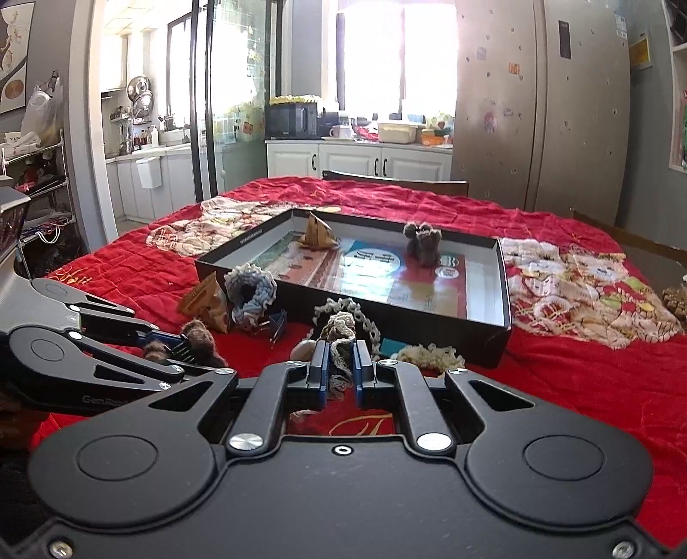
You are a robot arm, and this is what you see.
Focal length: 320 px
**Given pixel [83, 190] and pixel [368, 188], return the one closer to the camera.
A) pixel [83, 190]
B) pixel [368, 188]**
B

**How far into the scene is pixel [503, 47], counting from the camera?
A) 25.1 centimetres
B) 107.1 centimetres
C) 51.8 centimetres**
B

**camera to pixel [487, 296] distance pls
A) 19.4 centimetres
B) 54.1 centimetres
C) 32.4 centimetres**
C

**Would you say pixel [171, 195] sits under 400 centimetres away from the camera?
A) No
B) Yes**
B

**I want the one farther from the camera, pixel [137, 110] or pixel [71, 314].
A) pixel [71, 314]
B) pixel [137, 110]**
B

